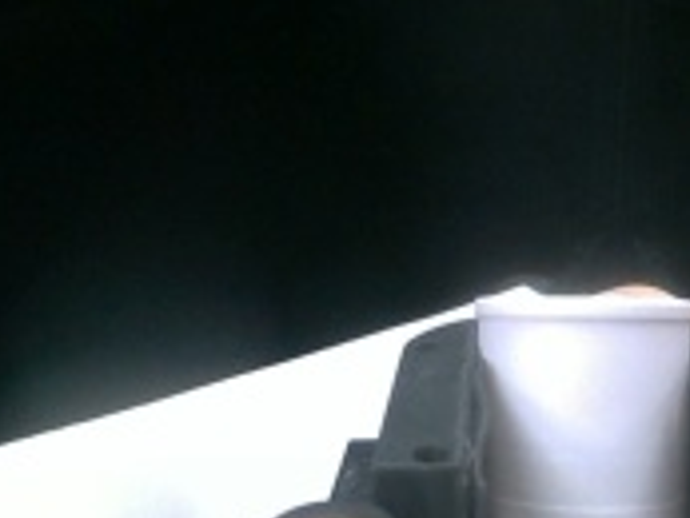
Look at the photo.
estimated 3D distance, point [177, 205] to point [245, 125]: 4 inches
range point [217, 145] to point [101, 472]: 21 inches
estimated 3D distance, point [1, 69] to point [616, 85]: 26 inches
point [217, 145] range from camera: 37 inches
farther from camera (point [616, 85] vs point [101, 472]): Point [616, 85]
point [325, 125] camera range: 38 inches
